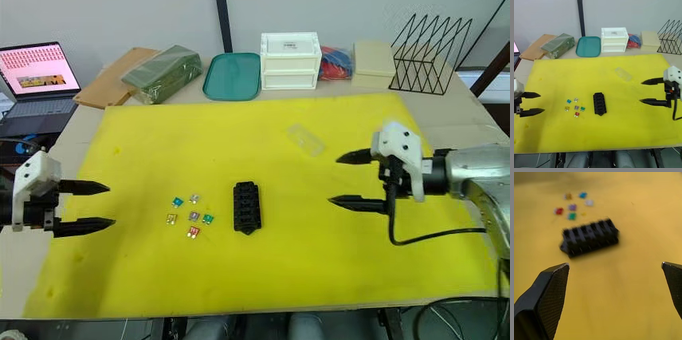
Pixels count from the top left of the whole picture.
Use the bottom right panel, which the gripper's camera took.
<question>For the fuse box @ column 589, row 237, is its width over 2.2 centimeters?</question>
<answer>Yes</answer>
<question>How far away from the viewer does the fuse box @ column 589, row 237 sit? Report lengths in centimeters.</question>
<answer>21.6 centimeters</answer>
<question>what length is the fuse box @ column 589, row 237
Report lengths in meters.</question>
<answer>0.101 meters</answer>
